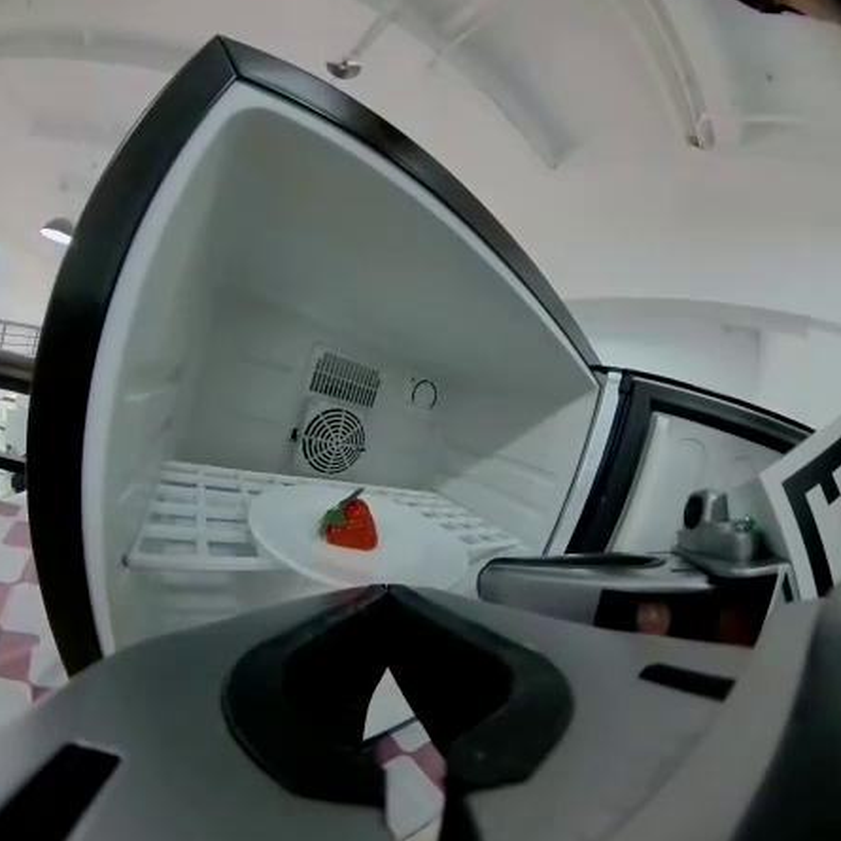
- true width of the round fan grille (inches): 3
